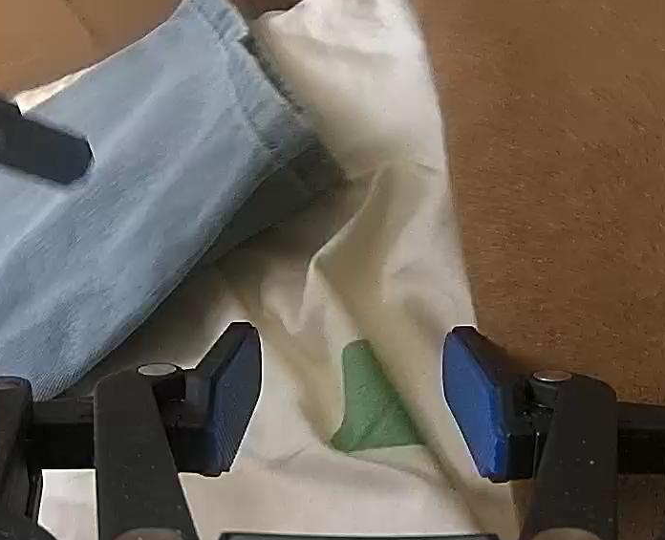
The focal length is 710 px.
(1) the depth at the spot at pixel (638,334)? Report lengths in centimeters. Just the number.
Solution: 14.7
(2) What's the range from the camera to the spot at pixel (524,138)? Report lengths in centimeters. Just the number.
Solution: 17.0
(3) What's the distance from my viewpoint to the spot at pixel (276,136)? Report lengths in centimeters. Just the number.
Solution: 29.1
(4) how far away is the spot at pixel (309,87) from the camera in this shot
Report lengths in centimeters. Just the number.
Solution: 33.9
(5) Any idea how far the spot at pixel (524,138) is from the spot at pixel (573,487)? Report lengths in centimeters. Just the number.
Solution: 11.6
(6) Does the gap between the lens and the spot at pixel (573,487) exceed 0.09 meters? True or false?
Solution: false
